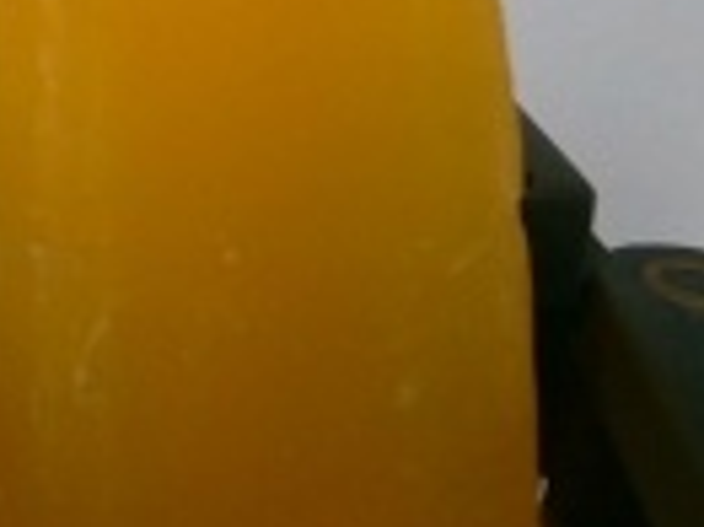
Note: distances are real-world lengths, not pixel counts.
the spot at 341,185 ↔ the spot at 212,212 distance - 8 mm
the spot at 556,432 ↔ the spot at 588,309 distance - 9 mm
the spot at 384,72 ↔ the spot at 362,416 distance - 21 mm
